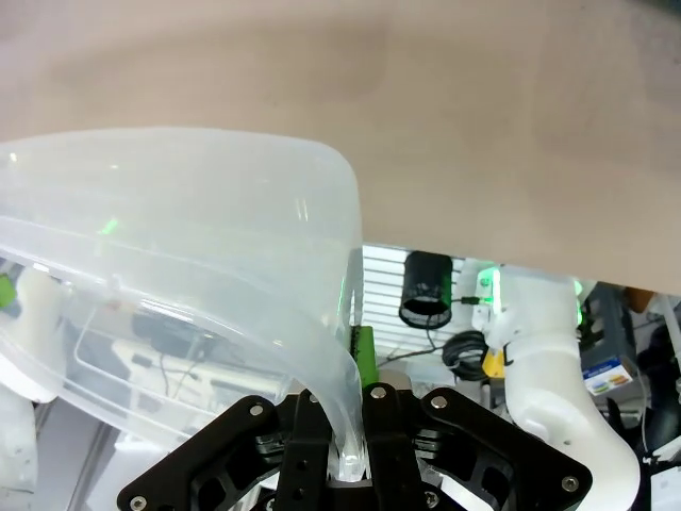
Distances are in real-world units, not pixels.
The distance of point (415, 272) from point (668, 298) is about 64.4 inches.
The distance of point (428, 232) from point (545, 246) is about 4.9 inches.
The distance of point (517, 359) from point (92, 451) is about 132.9 inches.
Point (92, 451) sits 97.0 inches from the camera.
Weighing point (415, 272) against point (517, 359) for camera distance, the nearer is point (517, 359).
The range from the camera to point (545, 246) is 14.2 inches.
